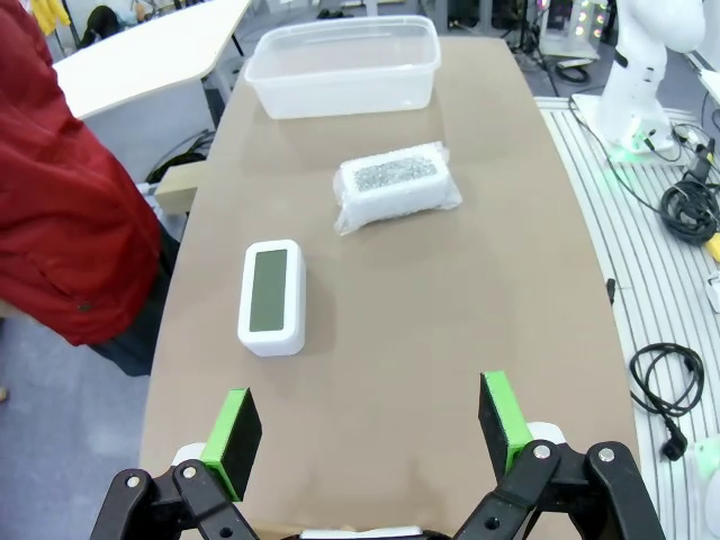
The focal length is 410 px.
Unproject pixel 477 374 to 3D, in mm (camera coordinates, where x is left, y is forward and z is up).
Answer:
(-130, 441, -110)

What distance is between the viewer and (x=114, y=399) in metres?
1.43

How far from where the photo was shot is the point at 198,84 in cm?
242.1

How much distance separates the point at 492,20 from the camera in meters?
2.15

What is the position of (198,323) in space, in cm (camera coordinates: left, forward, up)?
(21.7, 51.0, -6.2)

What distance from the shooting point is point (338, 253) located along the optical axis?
21.30 inches

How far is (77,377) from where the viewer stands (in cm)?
148.5

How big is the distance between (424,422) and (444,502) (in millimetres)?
91

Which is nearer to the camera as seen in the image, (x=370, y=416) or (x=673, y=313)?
(x=370, y=416)

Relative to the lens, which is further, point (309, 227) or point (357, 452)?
point (309, 227)

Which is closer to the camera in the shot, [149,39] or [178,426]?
[178,426]

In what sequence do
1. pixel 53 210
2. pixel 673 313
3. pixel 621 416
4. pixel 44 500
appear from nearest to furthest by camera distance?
pixel 621 416
pixel 53 210
pixel 673 313
pixel 44 500

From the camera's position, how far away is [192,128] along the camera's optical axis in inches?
85.74

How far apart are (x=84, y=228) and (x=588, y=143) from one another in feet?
3.29

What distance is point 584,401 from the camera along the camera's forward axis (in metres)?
0.41

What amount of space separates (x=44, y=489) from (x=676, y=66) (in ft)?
14.98

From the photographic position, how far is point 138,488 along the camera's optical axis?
0.266 feet

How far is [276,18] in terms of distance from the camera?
276.9 centimetres

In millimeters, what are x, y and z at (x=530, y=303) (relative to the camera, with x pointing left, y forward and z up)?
(-207, 475, -32)

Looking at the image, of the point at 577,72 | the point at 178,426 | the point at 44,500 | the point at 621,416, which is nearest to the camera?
the point at 621,416

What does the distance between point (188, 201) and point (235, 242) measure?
48.41 inches

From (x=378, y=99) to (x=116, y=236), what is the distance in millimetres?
501

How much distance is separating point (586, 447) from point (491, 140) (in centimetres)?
47.9
